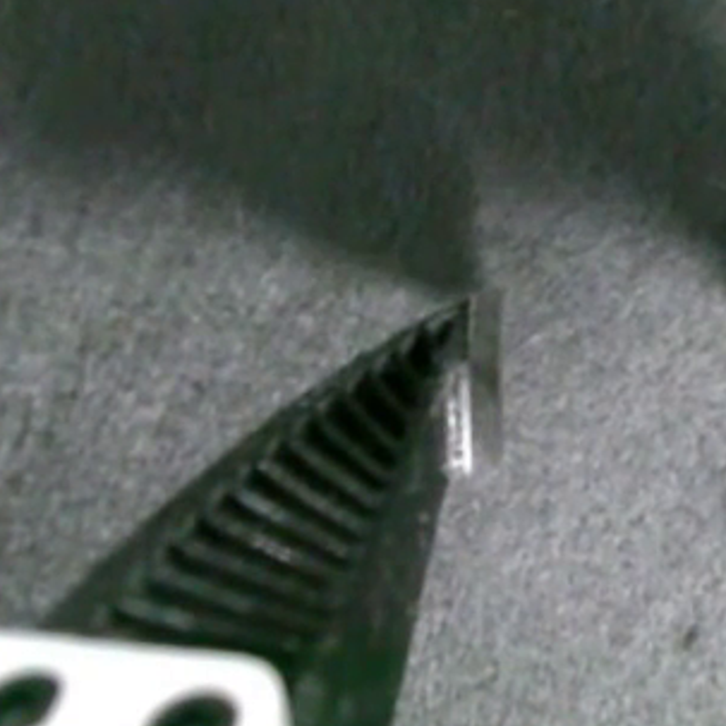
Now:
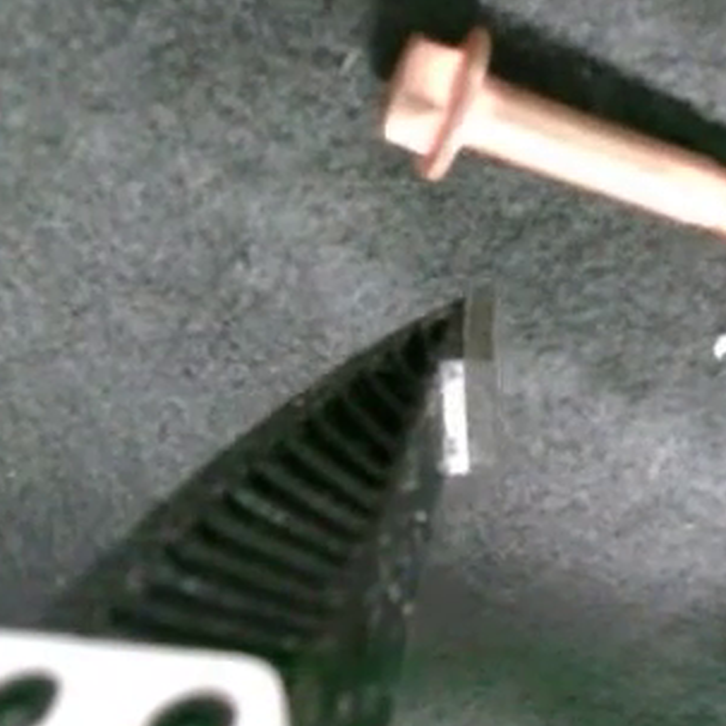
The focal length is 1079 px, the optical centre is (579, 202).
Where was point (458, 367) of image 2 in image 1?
moved
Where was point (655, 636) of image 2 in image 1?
out of view
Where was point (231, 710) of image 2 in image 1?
on the gripper
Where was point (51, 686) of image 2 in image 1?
on the gripper
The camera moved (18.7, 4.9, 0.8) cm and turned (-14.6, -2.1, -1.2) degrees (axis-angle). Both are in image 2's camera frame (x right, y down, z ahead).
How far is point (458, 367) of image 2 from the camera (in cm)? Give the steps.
Match in image 1: it moved, so can't triangulate
Estimated depth ≈ 11.9 cm
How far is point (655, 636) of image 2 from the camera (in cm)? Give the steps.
Match in image 1: out of view, so can't triangulate
Estimated depth ≈ 20.1 cm
